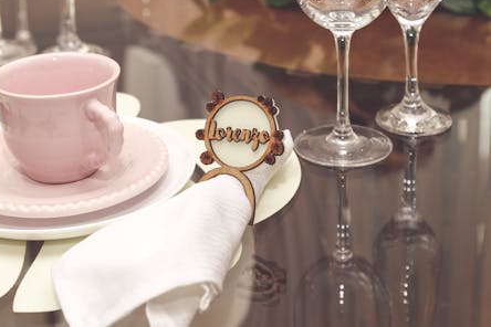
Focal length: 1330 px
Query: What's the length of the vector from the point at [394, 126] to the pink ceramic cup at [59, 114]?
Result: 31.7 centimeters
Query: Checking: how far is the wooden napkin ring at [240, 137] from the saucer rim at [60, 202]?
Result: 13.1 centimeters
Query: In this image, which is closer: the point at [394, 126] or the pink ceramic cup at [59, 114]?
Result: The pink ceramic cup at [59, 114]
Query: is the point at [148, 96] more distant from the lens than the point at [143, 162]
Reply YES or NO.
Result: YES
